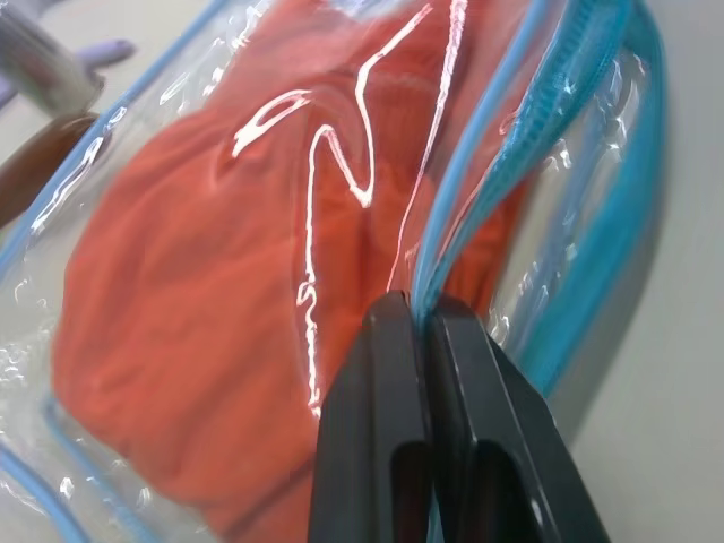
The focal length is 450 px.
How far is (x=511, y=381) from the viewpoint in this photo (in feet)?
0.215

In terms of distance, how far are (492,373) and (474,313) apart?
0.045 feet

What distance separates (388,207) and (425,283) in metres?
0.048

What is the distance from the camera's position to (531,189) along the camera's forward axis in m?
0.133

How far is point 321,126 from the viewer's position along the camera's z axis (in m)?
0.144

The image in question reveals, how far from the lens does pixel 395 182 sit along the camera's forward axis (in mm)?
129

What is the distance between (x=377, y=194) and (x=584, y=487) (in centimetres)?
9.2

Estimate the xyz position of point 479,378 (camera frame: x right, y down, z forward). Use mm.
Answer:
(17, 15, 65)

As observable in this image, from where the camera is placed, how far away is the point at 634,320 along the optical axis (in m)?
0.125

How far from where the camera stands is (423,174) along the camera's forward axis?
0.127 m

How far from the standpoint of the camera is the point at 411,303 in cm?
8.2

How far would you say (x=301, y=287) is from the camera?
12.7 centimetres

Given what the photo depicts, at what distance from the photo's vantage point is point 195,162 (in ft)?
0.544

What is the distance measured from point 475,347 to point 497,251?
2.43 inches

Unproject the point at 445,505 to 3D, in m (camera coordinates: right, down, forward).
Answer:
(0.012, 0.034, 0.064)

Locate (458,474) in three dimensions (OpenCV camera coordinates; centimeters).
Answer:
(1.3, 2.8, 6.1)
